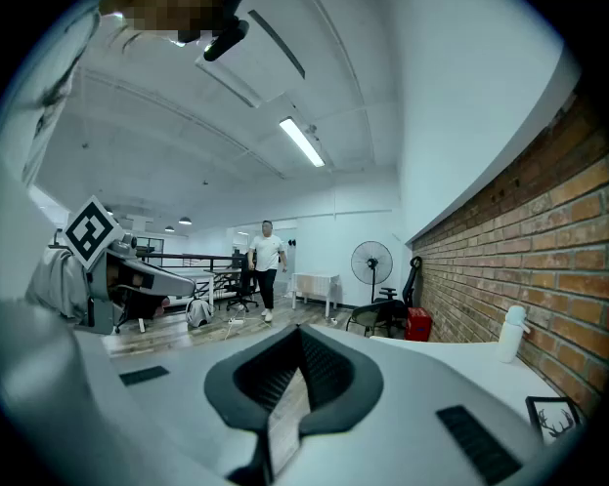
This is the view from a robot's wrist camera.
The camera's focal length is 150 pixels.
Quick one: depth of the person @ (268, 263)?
Somewhere near 235.7 centimetres.
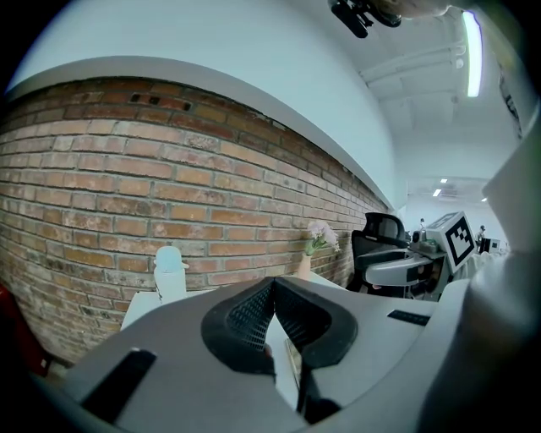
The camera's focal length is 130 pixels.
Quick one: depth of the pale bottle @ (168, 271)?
Somewhere near 24.7 centimetres.
